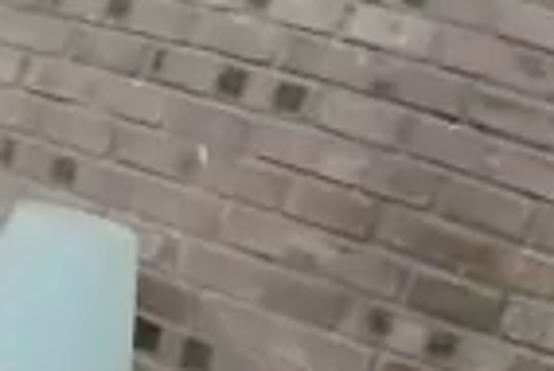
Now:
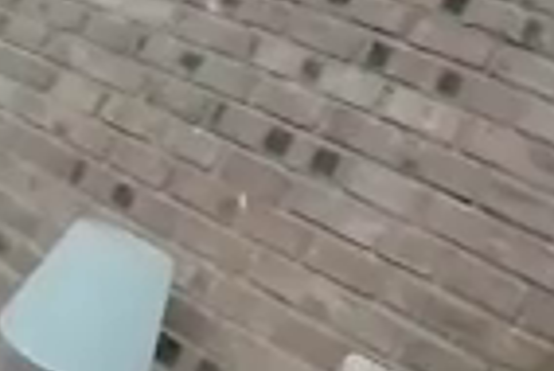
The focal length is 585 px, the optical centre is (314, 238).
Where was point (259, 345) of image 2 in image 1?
[247, 311]
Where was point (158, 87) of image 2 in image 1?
[85, 43]
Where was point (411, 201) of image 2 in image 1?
[393, 127]
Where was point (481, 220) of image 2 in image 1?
[472, 138]
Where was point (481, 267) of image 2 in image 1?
[480, 189]
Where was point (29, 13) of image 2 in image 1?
out of view
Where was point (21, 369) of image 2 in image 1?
out of view
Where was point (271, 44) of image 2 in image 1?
out of view
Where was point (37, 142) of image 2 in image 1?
out of view
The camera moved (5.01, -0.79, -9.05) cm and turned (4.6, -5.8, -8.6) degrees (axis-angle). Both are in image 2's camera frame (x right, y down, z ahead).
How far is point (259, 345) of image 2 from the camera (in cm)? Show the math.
In image 1: (247, 311)
Lens distortion: small
With the camera's turn undone = (247, 311) rotated by (-4.6, 5.8, 8.6) degrees = (292, 352)
Parallax in x = 292 - 259 = 33 px
Pixels from centre = 292 - 314 = -22 px
Depth = (focal length * move right - pixels from centre * move ahead) / parallax = (585 * 5.01 - (-22) * (-9.05)) / 33 = (2930.85 - 199.1) / 33 = 2731.75 / 33 = 82.8 cm
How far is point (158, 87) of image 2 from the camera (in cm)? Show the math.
In image 1: (85, 43)
Lens distortion: too large to triangulate
Depth by eye ~ 91.4 cm
